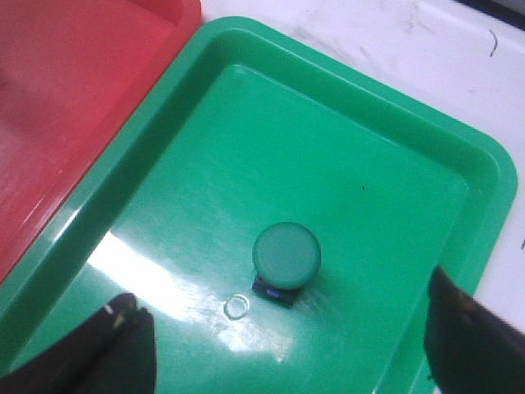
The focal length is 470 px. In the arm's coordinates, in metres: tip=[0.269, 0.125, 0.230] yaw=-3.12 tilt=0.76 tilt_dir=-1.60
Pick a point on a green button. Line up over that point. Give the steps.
Green button: pixel (286, 260)
Where the gripper would land: (276, 367)
Offset right in the image: about 0.005 m
Offset up in the image: about 0.050 m
Image right, in the arm's axes = (cos(yaw), sin(yaw)) = (cos(-3.12), sin(-3.12)) = (-1.000, -0.022)
Image up, in the arm's axes = (-sin(yaw), cos(yaw)) = (0.022, -1.000)
Move = offset right * image right + offset up * image up = 0.005 * (-1.000, -0.022) + 0.050 * (0.022, -1.000) = (-0.004, -0.050) m
Target = tip + move = (0.269, 0.125) + (-0.004, -0.050) = (0.265, 0.075) m
Length of the move = sqrt((-0.004)^2 + (-0.050)^2) = 0.050 m
Lined up already (within 0.02 m)? 0.050 >= 0.02, so no
